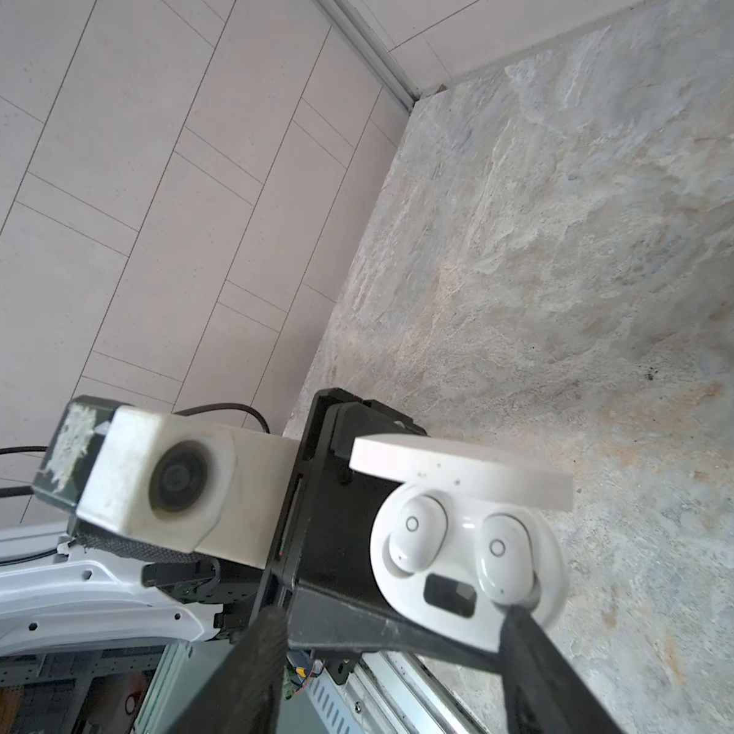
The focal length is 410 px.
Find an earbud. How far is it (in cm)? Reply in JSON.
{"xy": [421, 523], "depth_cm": 12.3}
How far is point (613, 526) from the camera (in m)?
0.34
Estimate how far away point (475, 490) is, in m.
0.09
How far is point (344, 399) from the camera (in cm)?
18.3
